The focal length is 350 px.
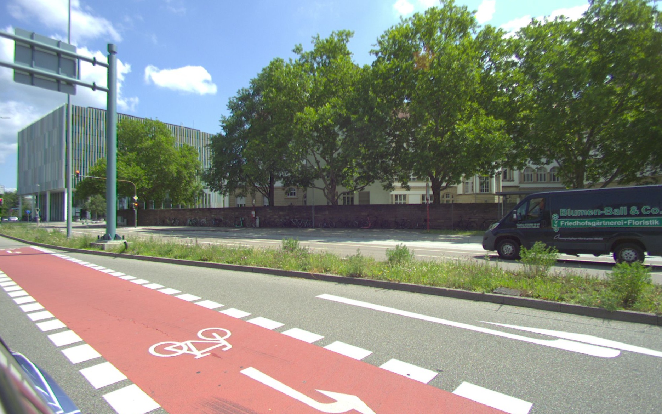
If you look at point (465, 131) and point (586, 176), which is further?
point (586, 176)

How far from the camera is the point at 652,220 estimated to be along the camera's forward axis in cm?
937

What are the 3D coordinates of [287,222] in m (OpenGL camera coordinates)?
(-4.42, -1.57, -36.18)

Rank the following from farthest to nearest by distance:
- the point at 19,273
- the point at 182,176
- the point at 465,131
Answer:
the point at 182,176, the point at 465,131, the point at 19,273

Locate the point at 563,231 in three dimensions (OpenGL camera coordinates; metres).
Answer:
(6.88, -0.70, -10.62)

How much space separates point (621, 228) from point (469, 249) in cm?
724

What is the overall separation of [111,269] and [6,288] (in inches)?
87.8

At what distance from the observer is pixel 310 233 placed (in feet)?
92.8

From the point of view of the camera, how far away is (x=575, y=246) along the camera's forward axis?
10386 mm

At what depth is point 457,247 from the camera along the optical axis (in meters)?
17.4

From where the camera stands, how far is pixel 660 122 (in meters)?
21.3

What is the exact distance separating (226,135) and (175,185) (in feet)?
66.9

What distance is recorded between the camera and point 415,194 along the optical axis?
59.5m

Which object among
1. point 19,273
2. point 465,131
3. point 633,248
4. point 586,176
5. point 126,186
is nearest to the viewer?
point 19,273

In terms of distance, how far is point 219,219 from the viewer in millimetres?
41808

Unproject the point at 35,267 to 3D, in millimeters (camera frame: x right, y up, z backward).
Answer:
(-8069, -1606, -9480)

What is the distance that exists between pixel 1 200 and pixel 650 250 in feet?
163

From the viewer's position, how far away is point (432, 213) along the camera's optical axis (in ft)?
100

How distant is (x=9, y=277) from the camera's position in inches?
318

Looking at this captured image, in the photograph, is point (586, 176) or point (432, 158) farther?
point (586, 176)

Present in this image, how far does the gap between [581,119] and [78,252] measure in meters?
32.0

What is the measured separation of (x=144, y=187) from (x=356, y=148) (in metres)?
34.0

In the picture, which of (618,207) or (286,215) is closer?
(618,207)
